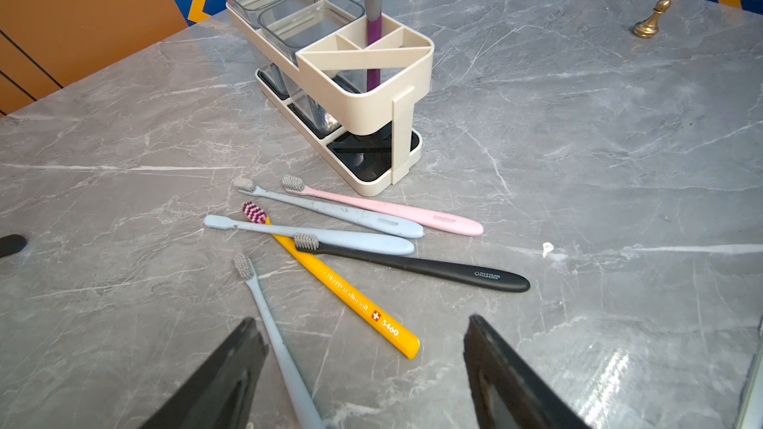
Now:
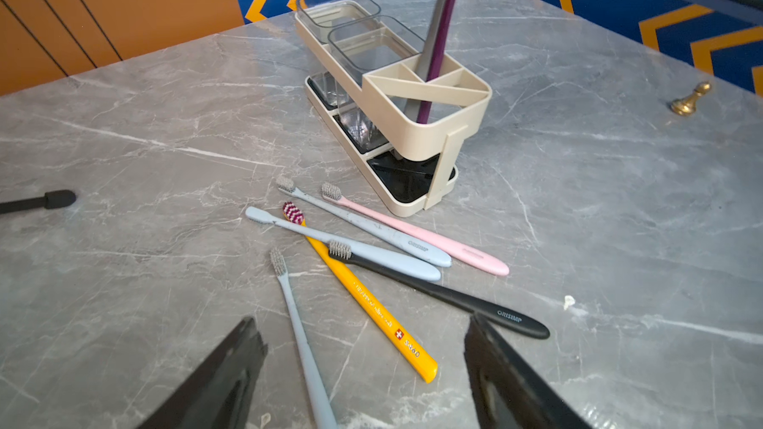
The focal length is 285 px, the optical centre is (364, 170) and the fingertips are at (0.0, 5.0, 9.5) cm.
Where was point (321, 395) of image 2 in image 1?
[302, 394]
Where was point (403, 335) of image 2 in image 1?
[381, 316]
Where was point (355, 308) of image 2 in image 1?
[330, 298]
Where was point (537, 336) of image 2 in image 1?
[518, 289]
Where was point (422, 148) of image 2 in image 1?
[370, 119]
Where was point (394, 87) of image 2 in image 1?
[330, 60]
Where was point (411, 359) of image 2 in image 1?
[392, 338]
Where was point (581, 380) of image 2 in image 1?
[566, 325]
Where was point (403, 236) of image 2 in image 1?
[372, 215]
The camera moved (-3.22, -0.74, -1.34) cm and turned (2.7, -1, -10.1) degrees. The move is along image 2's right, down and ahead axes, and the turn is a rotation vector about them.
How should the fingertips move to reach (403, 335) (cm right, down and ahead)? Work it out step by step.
Same point in image 1: (381, 316)
Lens distortion: small
Without the rotation = (381, 316) rotated by (-2.7, 1, 10.1) degrees = (359, 335)
Parallax in x = 359 - 403 = -44 px
Pixels from centre = 359 - 364 = -5 px
Depth = (focal length * move right - pixels from centre * move ahead) / parallax = (285 * (-3.22) - (-5) * (-1.34)) / (-44) = (-917.7 - 6.7) / (-44) = -924.4 / (-44) = 21.0 cm
Right of the camera: about 2.9 cm
Down from the camera: about 11.4 cm
From the fingertips = (right, down, depth) - fingertips = (2.9, 11.4, 21.0) - (0.0, 5.0, 9.5) = (2.9, 6.4, 11.5) cm
Would the fingertips close on that exact spot? no
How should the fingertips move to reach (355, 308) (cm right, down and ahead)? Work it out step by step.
Same point in image 1: (330, 298)
Lens distortion: small
Without the rotation = (330, 298) rotated by (-2.7, 1, 10.1) degrees = (311, 306)
Parallax in x = 311 - 355 = -44 px
Pixels from centre = 311 - 364 = -53 px
Depth = (focal length * move right - pixels from centre * move ahead) / parallax = (285 * (-3.22) - (-53) * (-1.34)) / (-44) = (-917.7 - 71.02) / (-44) = -988.72 / (-44) = 22.5 cm
Right of the camera: about -0.7 cm
Down from the camera: about 10.2 cm
From the fingertips = (right, down, depth) - fingertips = (-0.7, 10.2, 22.5) - (0.0, 5.0, 9.5) = (-0.7, 5.2, 13.0) cm
Would the fingertips close on that exact spot? no
